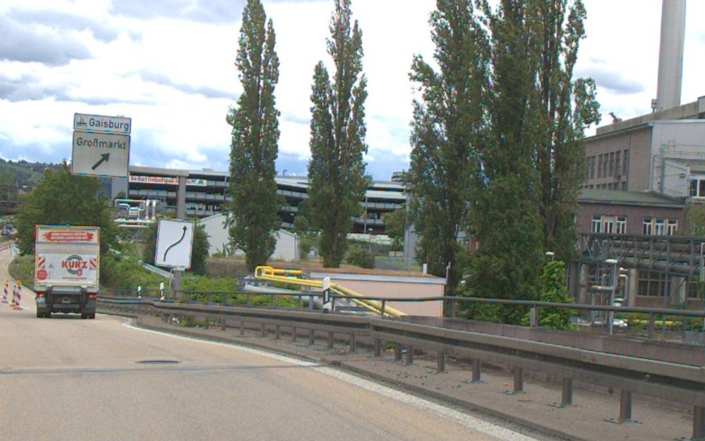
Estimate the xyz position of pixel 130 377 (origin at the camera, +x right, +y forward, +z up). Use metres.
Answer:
(-3.22, 16.34, -2.16)

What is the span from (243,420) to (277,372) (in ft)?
17.9

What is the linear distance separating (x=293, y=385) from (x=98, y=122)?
135 feet

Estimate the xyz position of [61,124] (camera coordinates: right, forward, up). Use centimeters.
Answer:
(-1395, 5404, 440)

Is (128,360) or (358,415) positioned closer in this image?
(358,415)

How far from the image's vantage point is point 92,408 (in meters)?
12.6

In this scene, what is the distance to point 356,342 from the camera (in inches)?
925

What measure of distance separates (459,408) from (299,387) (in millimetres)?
2877

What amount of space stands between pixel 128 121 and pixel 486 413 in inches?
1744

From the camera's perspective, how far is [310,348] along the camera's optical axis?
2211 centimetres

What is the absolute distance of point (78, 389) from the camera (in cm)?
1462

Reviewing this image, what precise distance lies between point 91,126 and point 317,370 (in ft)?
128

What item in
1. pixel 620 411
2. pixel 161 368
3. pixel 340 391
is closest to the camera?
pixel 620 411

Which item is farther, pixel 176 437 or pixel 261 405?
pixel 261 405

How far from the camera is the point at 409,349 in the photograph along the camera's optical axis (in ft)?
66.6

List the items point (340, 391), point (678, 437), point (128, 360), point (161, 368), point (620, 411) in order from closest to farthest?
point (678, 437) → point (620, 411) → point (340, 391) → point (161, 368) → point (128, 360)

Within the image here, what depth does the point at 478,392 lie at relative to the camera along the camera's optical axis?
13.7 metres

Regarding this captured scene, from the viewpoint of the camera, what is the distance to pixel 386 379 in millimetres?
16016

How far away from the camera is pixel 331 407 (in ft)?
42.0

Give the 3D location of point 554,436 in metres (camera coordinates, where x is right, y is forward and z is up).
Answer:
(1.84, 10.51, -1.88)

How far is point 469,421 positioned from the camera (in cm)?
1160

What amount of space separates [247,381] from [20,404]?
12.4 ft
